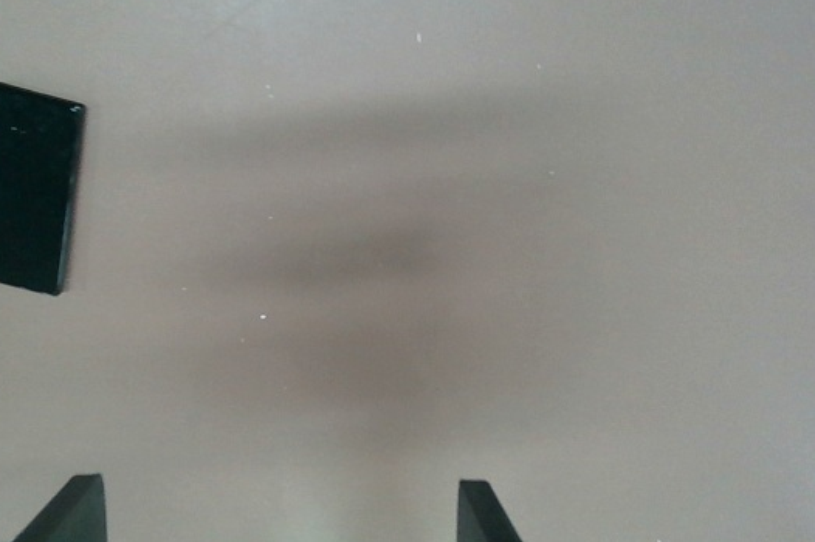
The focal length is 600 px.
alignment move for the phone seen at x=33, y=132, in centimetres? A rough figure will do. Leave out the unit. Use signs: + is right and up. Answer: (-20, +13)
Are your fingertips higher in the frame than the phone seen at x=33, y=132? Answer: no
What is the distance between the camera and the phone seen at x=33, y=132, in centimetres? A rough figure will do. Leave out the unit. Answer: 44
